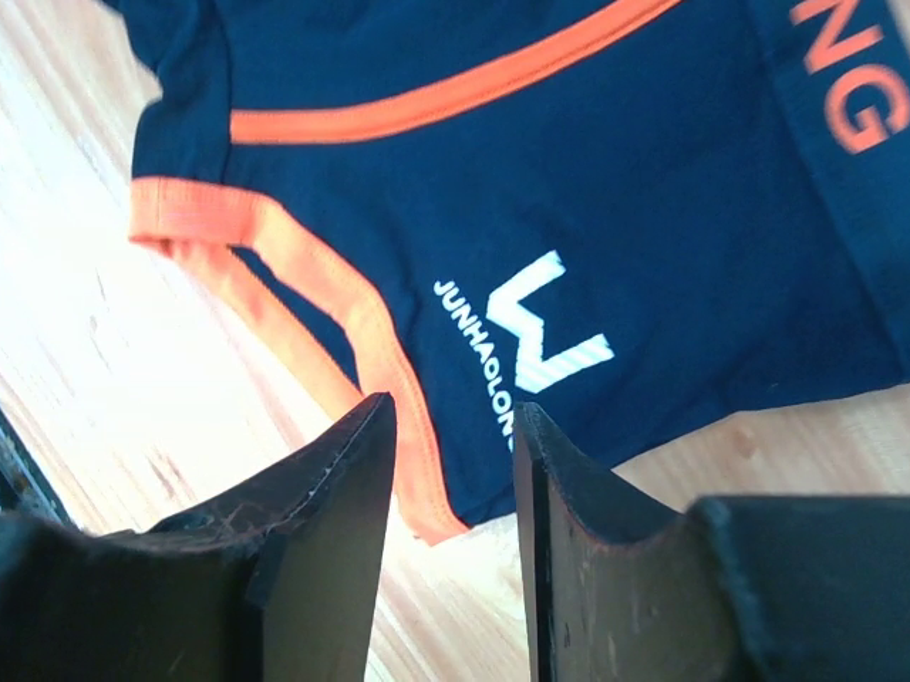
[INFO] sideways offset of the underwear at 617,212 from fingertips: Right 5 cm
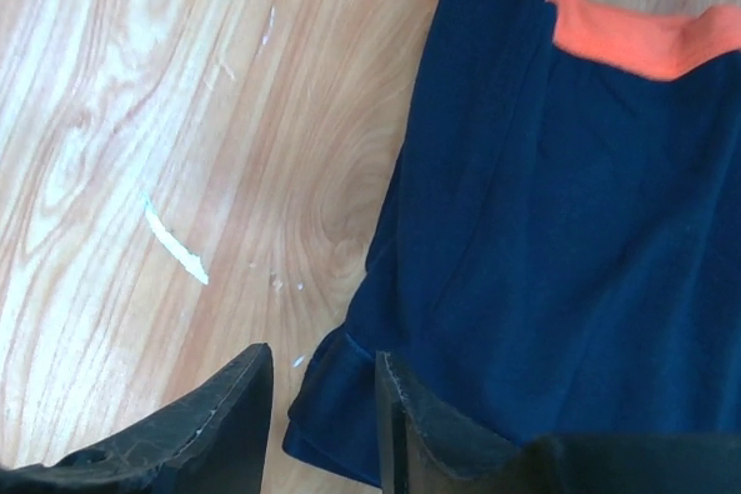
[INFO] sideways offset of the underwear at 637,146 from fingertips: Right 12 cm
